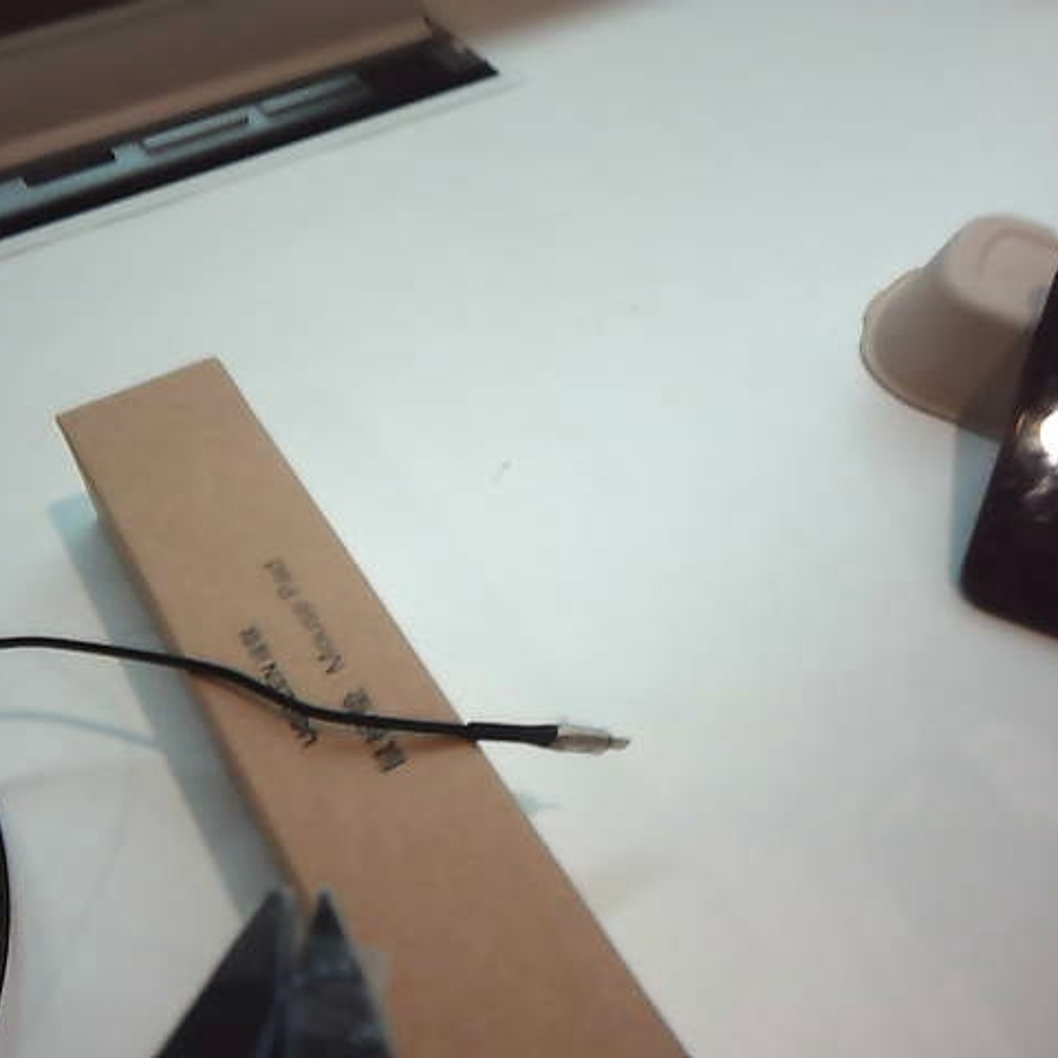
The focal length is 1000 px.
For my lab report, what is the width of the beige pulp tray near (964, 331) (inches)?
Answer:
2.6 in.
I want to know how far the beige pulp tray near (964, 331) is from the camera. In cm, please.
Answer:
45.5 cm.
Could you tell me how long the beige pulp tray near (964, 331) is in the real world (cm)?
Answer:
9.8 cm.
